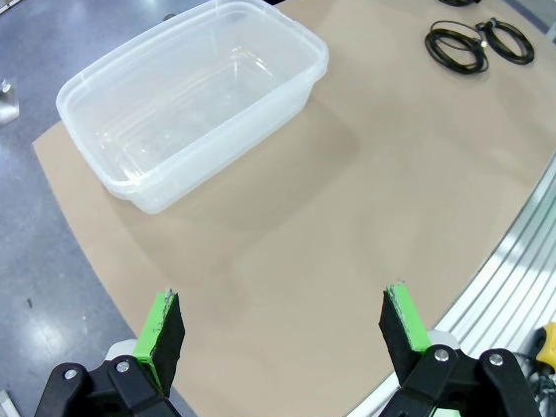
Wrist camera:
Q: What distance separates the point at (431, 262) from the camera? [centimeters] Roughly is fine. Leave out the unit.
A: 46
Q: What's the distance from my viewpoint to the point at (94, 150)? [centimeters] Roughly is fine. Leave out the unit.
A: 43
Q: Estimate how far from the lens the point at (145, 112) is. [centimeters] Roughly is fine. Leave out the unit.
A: 51
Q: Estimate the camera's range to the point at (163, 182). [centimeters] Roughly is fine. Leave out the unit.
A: 38
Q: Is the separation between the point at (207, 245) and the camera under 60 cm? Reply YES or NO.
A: YES
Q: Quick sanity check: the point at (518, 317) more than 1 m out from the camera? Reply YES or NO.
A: NO
